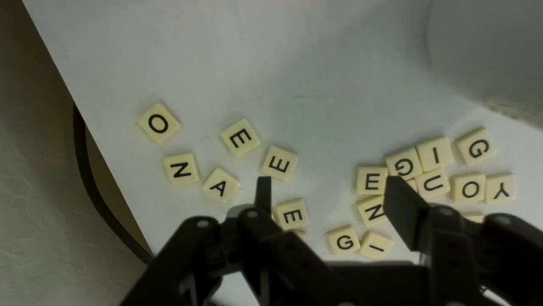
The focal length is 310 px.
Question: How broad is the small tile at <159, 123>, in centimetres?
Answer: Approx. 1.9 cm

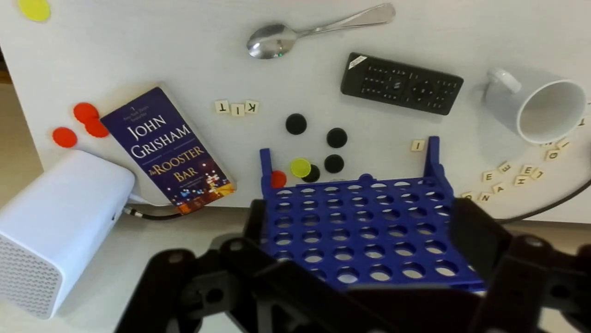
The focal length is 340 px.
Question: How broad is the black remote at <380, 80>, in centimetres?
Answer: Approx. 5.5 cm

